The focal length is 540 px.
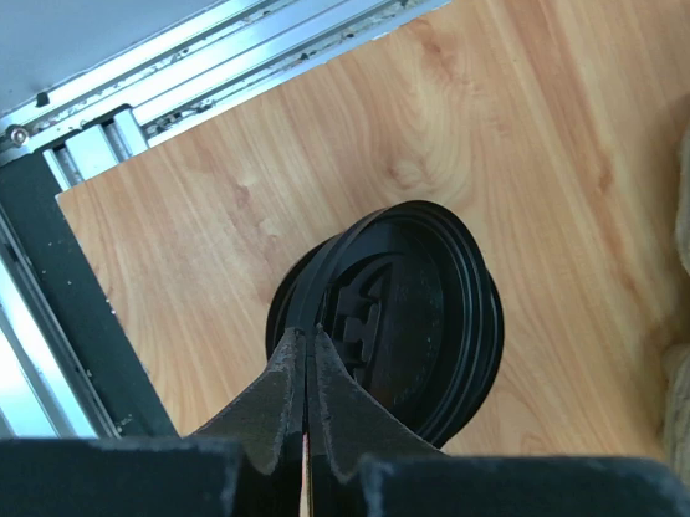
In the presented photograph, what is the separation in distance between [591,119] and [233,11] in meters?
0.199

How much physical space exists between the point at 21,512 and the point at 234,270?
0.812 feet

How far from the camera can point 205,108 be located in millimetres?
290

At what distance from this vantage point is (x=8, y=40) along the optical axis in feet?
0.796

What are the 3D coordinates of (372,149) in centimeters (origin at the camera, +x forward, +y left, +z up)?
(27.4, -1.3, 5.4)

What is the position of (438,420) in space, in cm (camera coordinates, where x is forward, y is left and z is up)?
(19.4, -3.3, -5.8)

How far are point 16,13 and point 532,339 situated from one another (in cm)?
29.0

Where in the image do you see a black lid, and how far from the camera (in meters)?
(403, 323), 0.197 meters

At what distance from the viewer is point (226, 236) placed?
0.894ft

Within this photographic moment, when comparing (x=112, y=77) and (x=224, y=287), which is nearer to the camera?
(x=224, y=287)

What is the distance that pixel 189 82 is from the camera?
29.2 centimetres

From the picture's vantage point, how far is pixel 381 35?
278 mm

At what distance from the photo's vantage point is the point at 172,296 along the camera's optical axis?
0.273 meters

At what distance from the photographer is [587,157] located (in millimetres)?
281

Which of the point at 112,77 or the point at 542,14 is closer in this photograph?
the point at 542,14

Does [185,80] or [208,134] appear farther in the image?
[185,80]

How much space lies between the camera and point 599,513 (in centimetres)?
3.2

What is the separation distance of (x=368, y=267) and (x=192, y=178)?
129 millimetres
